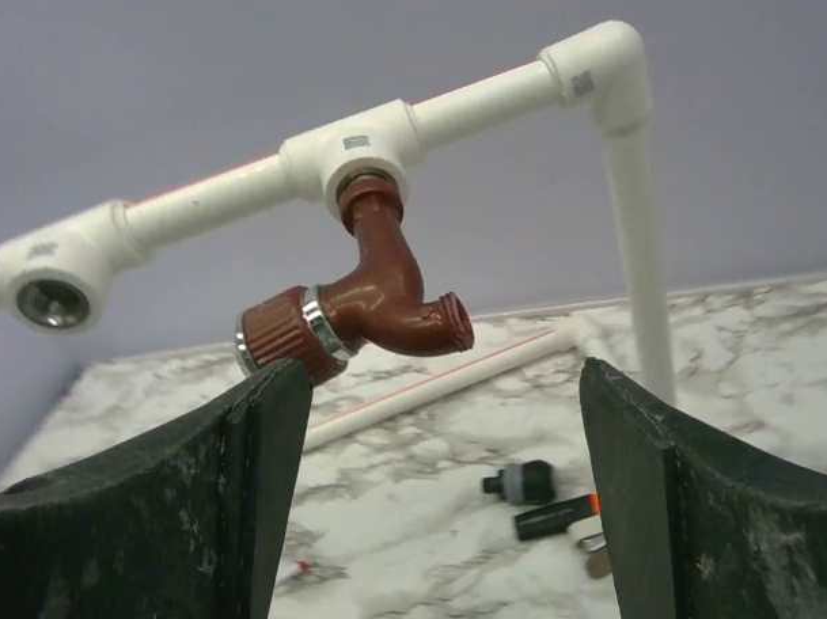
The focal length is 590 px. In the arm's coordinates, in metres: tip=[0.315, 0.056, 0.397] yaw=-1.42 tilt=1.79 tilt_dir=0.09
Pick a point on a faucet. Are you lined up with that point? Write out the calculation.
Faucet: pixel (382, 293)
Spot straight below the gripper: below the picture
Error right in the picture ≈ -0.027 m
Error up in the picture ≈ 0.055 m
Picture right, in the arm's axes = (cos(yaw), sin(yaw)) = (cos(-1.42), sin(-1.42)) = (0.150, -0.989)
Picture up, in the arm's axes = (-sin(yaw), cos(yaw)) = (0.989, 0.150)
Move = error right × picture right + error up × picture up = -0.027 × (0.150, -0.989) + 0.055 × (0.989, 0.150) = (0.050, 0.035) m
Target = tip + move = (0.315, 0.056) + (0.050, 0.035) = (0.365, 0.091) m
Distance to move = √(0.050² + 0.035²) = 0.061 m
Lined up (within 0.02 m)? 0.061 ≥ 0.02, so no
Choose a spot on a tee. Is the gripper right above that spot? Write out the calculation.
Tee: pixel (353, 151)
Spot straight below the gripper: below the picture
Error right in the picture ≈ -0.040 m
Error up in the picture ≈ 0.134 m
Picture right, in the arm's axes = (cos(yaw), sin(yaw)) = (cos(-1.42), sin(-1.42)) = (0.150, -0.989)
Picture up, in the arm's axes = (-sin(yaw), cos(yaw)) = (0.989, 0.150)
Move = error right × picture right + error up × picture up = -0.040 × (0.150, -0.989) + 0.134 × (0.989, 0.150) = (0.127, 0.060) m
Target = tip + move = (0.315, 0.056) + (0.127, 0.060) = (0.442, 0.116) m
Distance to move = √(0.127² + 0.060²) = 0.140 m
Lined up (within 0.02 m)? 0.140 ≥ 0.02, so no
